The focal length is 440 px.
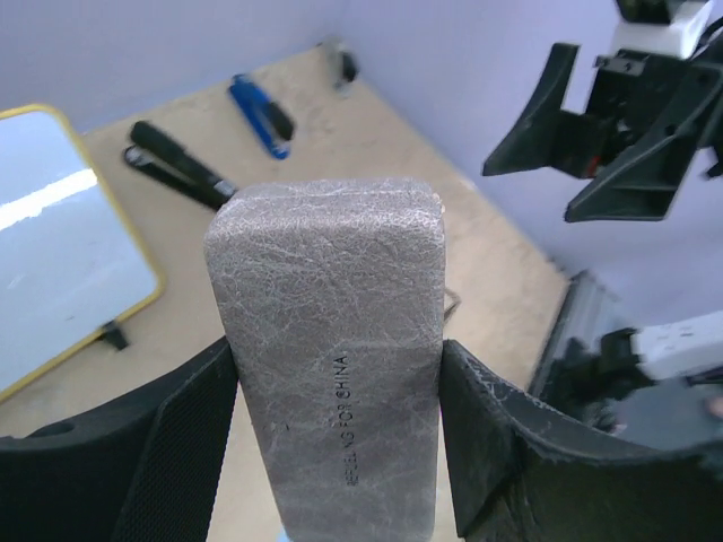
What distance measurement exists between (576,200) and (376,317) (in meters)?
0.231

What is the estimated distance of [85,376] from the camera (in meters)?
0.434

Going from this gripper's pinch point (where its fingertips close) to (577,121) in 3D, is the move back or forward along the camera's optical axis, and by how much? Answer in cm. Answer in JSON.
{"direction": "forward", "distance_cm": 20.7}

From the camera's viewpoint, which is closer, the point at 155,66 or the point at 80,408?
the point at 80,408

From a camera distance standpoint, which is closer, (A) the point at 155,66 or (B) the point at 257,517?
(B) the point at 257,517

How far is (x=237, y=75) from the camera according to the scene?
0.702 m

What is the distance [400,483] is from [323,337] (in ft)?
0.247

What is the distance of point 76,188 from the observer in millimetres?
423

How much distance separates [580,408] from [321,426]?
66.3 centimetres

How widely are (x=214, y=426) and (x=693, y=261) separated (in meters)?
0.952

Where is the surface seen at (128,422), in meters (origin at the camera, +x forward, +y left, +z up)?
(0.078, 0.043, -0.026)

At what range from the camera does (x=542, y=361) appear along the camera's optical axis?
0.760m

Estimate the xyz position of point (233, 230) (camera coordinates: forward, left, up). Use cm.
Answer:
(11.6, 3.5, 1.2)

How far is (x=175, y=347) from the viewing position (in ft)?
1.599

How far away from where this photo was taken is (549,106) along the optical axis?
361 millimetres

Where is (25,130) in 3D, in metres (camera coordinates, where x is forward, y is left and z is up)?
(0.394, 0.310, 0.131)

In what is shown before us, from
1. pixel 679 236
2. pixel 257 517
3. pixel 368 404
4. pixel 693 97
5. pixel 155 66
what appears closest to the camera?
pixel 368 404

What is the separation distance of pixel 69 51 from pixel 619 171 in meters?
0.553

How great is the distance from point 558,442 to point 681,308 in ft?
3.285

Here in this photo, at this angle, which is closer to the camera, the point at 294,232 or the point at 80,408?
the point at 294,232

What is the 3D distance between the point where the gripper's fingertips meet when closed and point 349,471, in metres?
0.051

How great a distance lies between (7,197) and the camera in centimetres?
38.2

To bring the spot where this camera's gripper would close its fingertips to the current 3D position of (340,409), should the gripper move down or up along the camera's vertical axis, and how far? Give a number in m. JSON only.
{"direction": "down", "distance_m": 0.020}

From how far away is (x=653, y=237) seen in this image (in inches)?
32.27

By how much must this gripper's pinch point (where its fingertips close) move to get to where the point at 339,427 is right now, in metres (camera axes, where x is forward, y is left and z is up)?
(0.002, 0.001, -0.027)

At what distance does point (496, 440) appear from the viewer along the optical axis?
0.275ft

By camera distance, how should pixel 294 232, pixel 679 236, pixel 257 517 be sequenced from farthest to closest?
1. pixel 679 236
2. pixel 257 517
3. pixel 294 232
